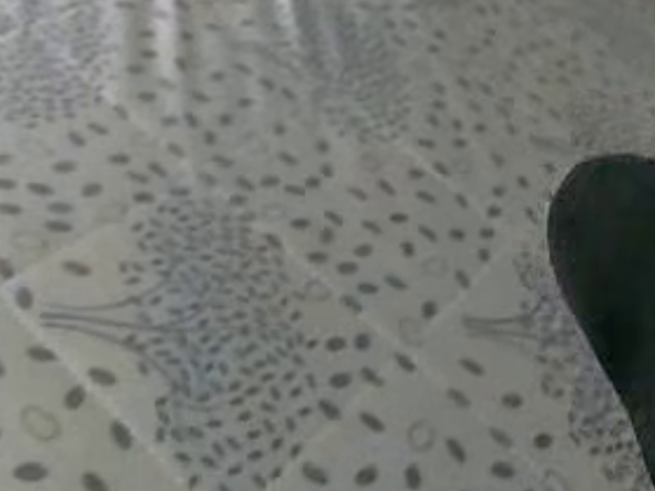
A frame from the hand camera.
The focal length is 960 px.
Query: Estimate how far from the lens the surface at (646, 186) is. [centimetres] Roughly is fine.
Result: 10 centimetres
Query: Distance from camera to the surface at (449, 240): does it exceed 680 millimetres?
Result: no
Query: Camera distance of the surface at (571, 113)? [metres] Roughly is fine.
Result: 0.54 metres
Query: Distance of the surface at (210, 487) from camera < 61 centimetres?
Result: yes
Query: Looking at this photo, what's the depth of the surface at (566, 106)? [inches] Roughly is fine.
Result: 21 inches
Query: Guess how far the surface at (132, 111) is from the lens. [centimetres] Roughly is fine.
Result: 39 centimetres
